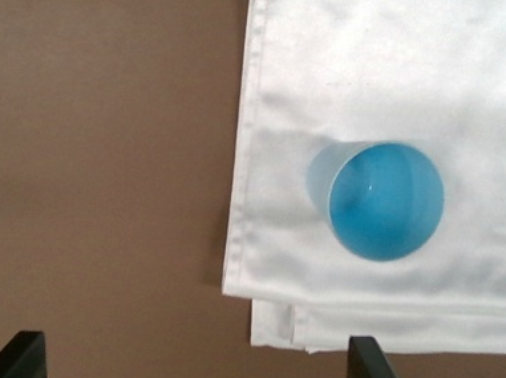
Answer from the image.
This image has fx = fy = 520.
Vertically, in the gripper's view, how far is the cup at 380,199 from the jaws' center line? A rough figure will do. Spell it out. Up sixteen millimetres.
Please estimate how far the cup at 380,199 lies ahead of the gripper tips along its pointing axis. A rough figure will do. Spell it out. Two hundred twenty-seven millimetres.
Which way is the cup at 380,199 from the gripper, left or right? Right.
